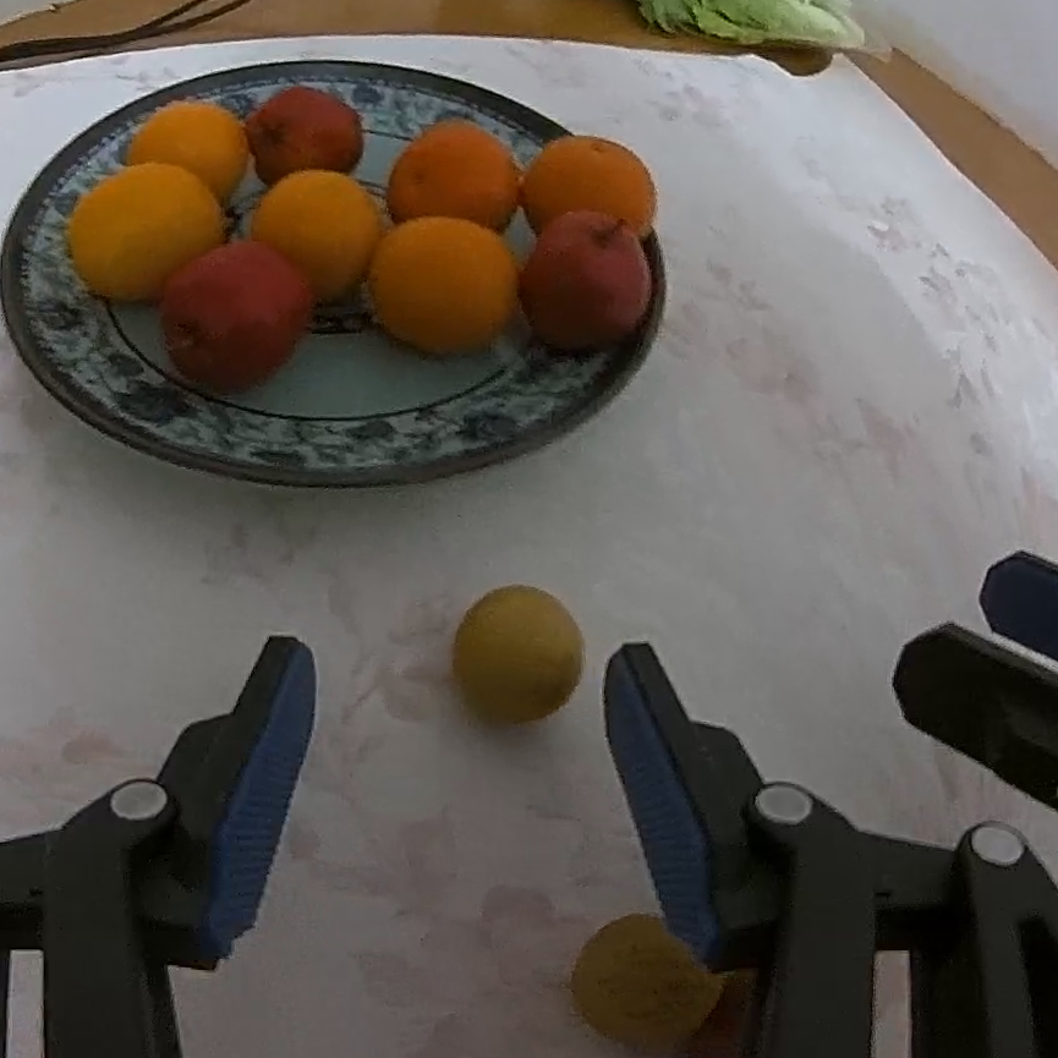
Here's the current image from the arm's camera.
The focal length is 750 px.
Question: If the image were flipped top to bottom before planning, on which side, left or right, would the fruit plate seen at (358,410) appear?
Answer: Left.

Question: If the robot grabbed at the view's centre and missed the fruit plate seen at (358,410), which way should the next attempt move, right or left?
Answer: Left.

